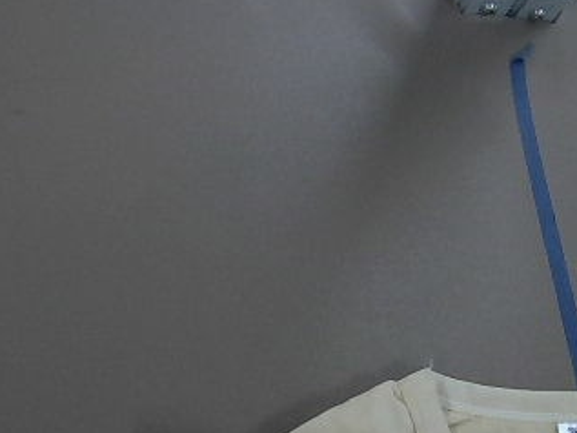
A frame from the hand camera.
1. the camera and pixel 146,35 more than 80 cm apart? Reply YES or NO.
NO
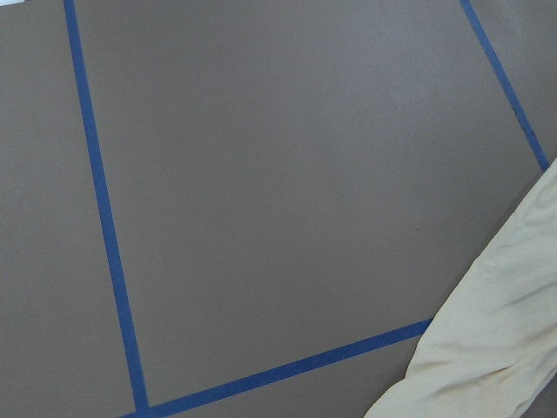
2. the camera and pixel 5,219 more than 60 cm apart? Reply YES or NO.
NO
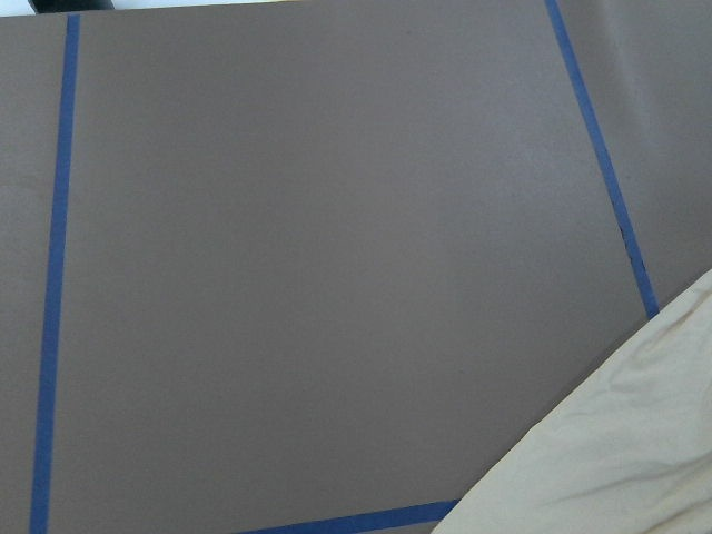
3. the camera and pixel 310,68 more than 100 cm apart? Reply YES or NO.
NO
